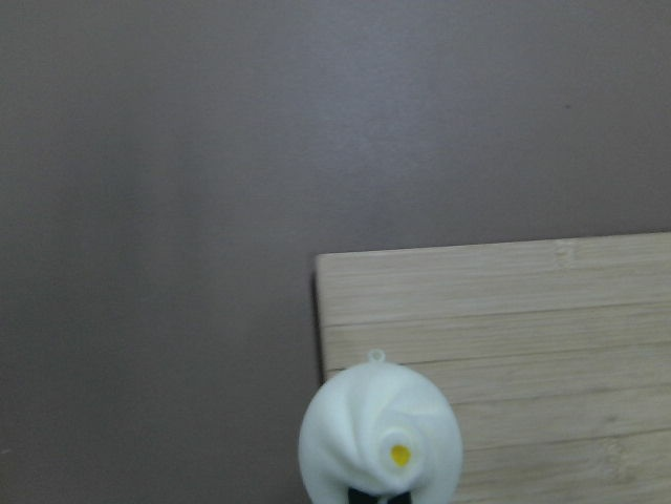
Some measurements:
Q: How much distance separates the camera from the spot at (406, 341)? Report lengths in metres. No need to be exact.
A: 0.26 m
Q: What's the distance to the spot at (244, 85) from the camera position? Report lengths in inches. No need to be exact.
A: 13 in
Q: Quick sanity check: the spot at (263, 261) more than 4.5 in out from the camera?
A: yes
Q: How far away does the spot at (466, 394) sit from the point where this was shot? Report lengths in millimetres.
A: 253 mm
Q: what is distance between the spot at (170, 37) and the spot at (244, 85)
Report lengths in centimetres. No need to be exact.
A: 6 cm
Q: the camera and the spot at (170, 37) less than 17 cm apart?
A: no
